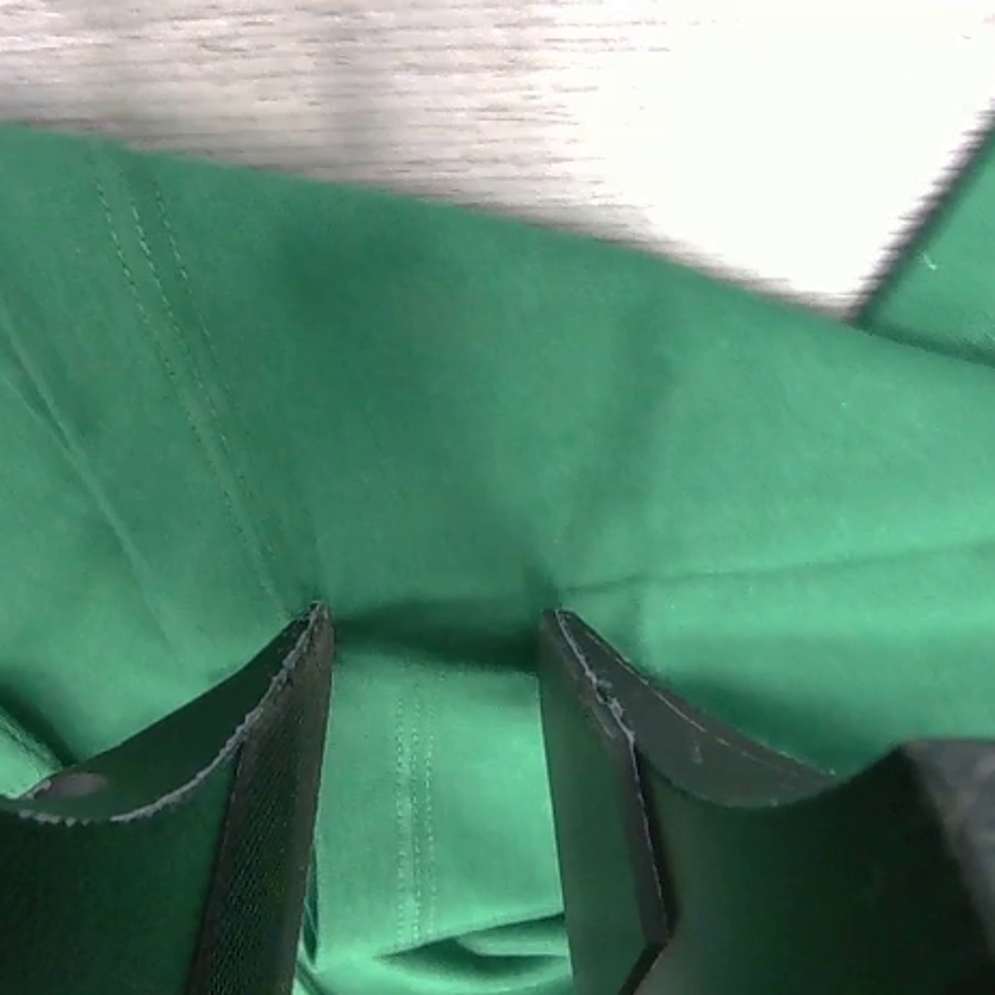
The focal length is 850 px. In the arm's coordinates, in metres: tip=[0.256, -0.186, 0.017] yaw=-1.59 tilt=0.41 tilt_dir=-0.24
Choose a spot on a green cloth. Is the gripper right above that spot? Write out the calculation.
Green cloth: pixel (110, 403)
Spot straight below the gripper: (441, 625)
Offset right in the image: about -0.049 m
Offset up in the image: about 0.044 m
Image right, in the arm's axes = (cos(yaw), sin(yaw)) = (cos(-1.59), sin(-1.59)) = (-0.019, -1.000)
Image up, in the arm's axes = (-sin(yaw), cos(yaw)) = (1.000, -0.019)
Move = offset right * image right + offset up * image up = -0.049 * (-0.019, -1.000) + 0.044 * (1.000, -0.019) = (0.045, 0.048) m
Target = tip + move = (0.256, -0.186) + (0.045, 0.048) = (0.301, -0.138) m
Length of the move = sqrt(0.045^2 + 0.048^2) = 0.066 m
Lined up (within 0.02 m)? 0.066 >= 0.02, so no
